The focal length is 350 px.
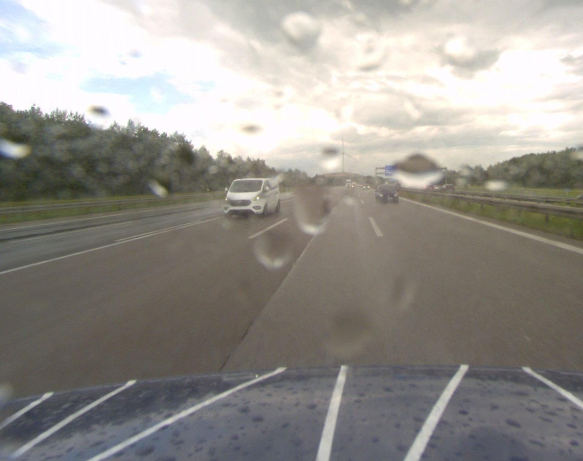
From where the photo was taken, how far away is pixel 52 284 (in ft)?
24.0

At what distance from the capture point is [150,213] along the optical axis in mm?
25136

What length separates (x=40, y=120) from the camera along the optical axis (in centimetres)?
4550

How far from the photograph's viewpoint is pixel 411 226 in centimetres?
1269

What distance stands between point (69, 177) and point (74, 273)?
3496 cm

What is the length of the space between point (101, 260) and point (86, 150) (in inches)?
1469

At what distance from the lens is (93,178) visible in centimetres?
4010

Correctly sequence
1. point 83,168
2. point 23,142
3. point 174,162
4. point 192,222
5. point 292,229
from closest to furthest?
1. point 292,229
2. point 192,222
3. point 23,142
4. point 83,168
5. point 174,162

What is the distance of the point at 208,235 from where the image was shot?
12922 mm

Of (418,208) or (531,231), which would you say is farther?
(418,208)

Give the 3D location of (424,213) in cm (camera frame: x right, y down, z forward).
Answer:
(678, -85, 1710)

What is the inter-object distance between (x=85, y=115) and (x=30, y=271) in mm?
38714

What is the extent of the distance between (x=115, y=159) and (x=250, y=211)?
107 feet

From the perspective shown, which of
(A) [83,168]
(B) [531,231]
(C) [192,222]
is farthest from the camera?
(A) [83,168]

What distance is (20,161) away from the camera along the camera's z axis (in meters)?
34.4

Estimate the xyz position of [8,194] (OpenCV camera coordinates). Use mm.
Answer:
(-21492, -3075, 31229)

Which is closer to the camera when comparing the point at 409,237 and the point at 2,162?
the point at 409,237

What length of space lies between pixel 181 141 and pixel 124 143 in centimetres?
1319

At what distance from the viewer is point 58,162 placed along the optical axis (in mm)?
35861

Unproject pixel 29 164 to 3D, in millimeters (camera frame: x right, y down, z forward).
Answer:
(-23251, -6212, 35764)

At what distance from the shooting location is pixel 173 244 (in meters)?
11.3

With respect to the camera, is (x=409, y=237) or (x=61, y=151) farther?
(x=61, y=151)

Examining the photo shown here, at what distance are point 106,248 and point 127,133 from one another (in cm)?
3833
